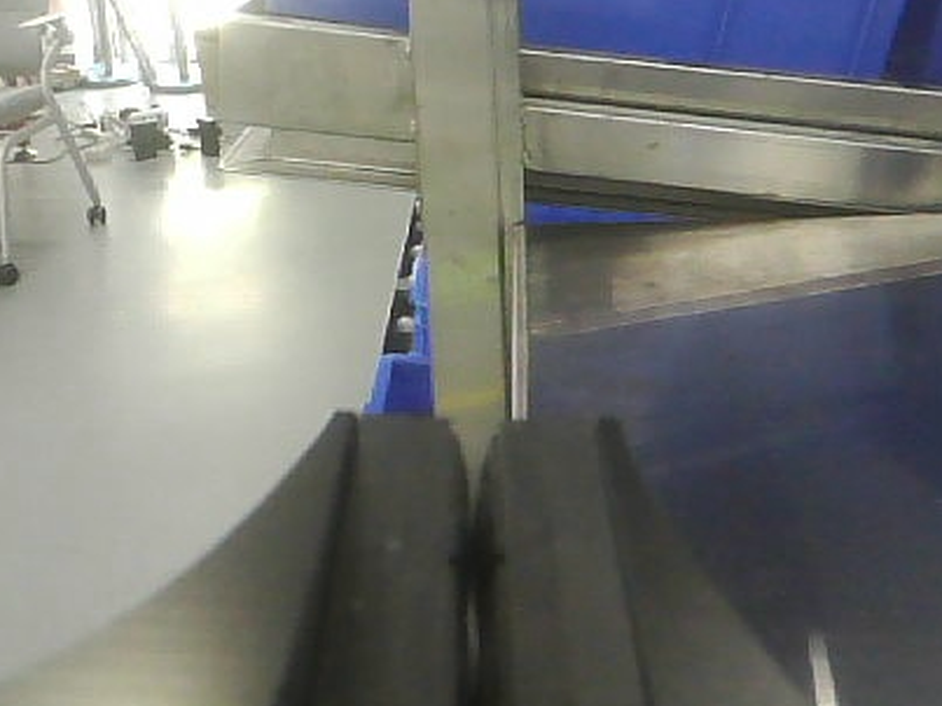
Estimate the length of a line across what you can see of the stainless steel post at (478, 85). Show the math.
Physical span ~ 6.0 cm
Opposite edges: (414, 88), (517, 84)
Span in the image = sqrt((517 - 414)**2 + (88 - 84)**2) = 103 px
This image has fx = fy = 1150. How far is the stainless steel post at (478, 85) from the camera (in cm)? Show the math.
Distance = focal length * physical span / span in the image = 1150 * 6.0 / 103 = 67.0 cm
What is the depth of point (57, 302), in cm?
259.2
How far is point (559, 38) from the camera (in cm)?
79.4
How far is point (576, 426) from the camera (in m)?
0.11
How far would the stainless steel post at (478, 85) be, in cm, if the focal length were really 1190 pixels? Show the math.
Distance = focal length * physical span / span in the image = 1190 * 6.0 / 103 = 69.3 cm
